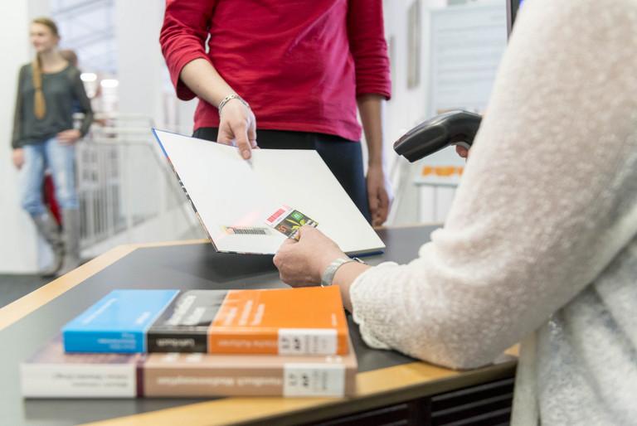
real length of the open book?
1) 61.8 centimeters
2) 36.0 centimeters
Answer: 2) 36.0 centimeters
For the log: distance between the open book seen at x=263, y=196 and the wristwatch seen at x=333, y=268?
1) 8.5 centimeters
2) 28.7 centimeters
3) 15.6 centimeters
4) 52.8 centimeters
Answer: 2) 28.7 centimeters
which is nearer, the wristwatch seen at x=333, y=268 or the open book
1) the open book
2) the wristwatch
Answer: 2) the wristwatch
